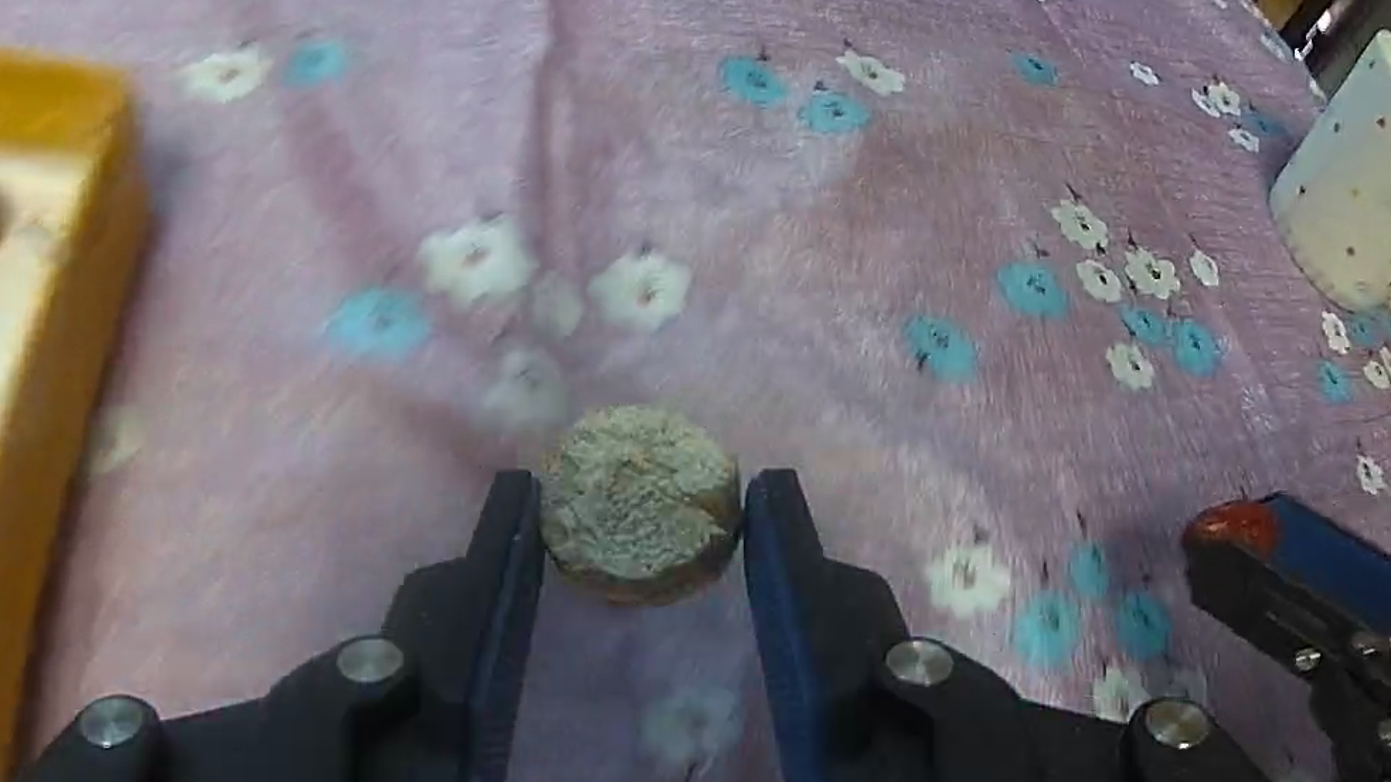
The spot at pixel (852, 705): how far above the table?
Approximately 10.0 cm.
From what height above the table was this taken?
Approximately 17.8 cm.
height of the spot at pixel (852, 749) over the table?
Approximately 10.2 cm.
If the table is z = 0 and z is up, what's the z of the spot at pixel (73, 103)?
Approximately 2.9 cm.
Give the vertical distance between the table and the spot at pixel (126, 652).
Approximately 0.0 cm.
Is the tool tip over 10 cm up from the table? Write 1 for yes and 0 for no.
0.
